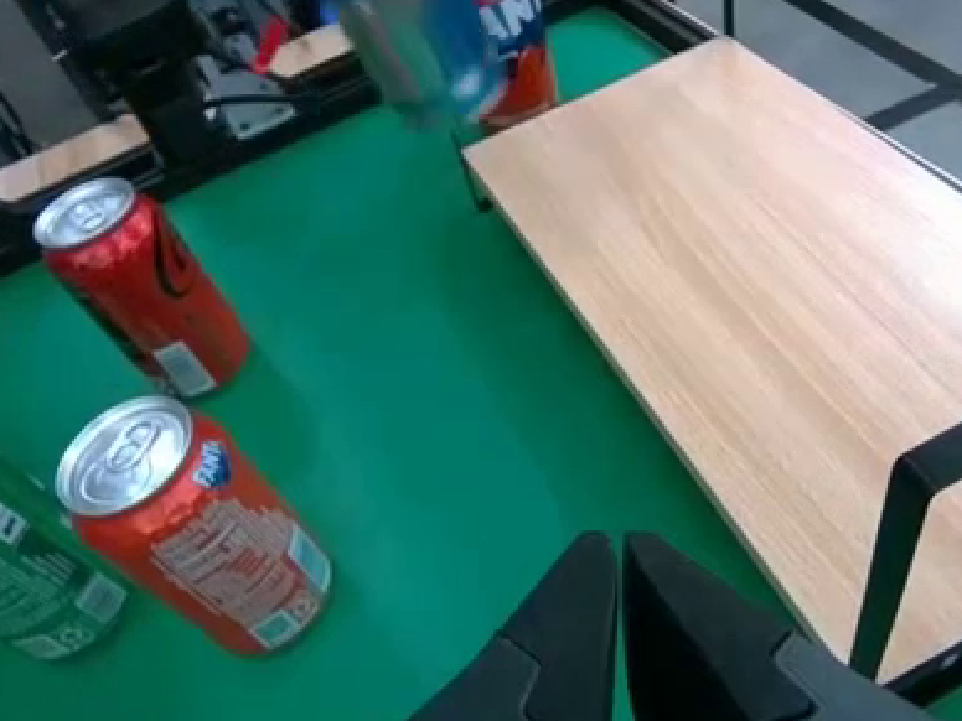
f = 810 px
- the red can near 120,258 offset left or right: Left by 9.1 in.
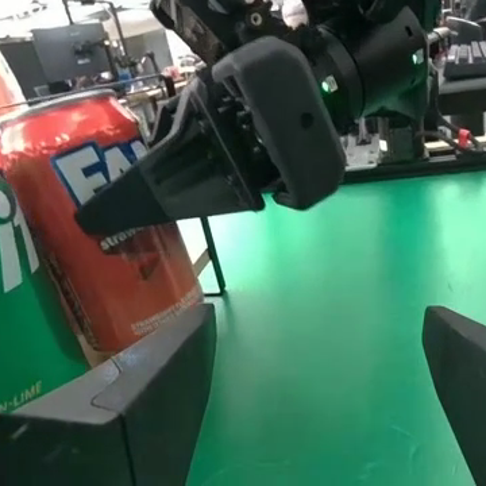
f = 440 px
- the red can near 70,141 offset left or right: Left by 3.9 in.
